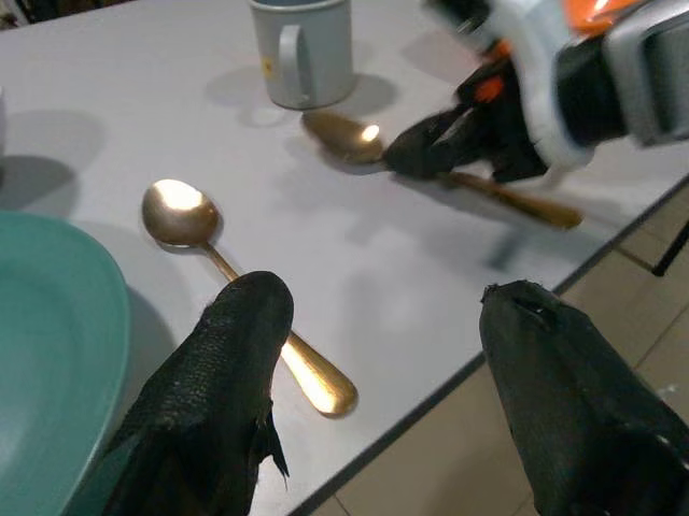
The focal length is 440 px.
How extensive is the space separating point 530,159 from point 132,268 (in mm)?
225

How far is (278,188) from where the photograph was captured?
298 millimetres

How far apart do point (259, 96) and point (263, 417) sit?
1.188 ft

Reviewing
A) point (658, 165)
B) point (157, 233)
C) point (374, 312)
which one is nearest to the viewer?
point (374, 312)

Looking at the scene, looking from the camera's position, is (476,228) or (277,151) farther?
(277,151)

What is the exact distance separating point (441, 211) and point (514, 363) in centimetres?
19.7

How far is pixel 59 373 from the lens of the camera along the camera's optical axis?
18.9cm

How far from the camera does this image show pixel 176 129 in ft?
1.186

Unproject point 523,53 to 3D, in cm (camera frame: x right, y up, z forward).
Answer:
(7.4, 8.8, 18.5)

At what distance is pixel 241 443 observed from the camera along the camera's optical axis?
0.226ft

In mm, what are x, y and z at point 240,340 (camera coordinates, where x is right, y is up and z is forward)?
(-18, -13, 73)

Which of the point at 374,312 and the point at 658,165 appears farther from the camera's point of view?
the point at 658,165

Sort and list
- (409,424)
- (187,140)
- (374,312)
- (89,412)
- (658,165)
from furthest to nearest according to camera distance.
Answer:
(187,140), (658,165), (374,312), (409,424), (89,412)

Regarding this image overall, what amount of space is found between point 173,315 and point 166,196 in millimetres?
87

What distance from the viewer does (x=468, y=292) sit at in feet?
0.752

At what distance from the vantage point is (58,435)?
167 mm

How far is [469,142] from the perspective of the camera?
0.760ft

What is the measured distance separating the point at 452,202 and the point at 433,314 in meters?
0.088

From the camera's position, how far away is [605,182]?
0.284 meters

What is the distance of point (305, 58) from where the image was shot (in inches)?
13.11

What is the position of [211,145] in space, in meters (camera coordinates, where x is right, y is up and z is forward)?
(-0.107, 0.089, 0.341)

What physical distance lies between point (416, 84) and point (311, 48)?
4.22 inches

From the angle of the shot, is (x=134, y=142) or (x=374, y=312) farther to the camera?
(x=134, y=142)
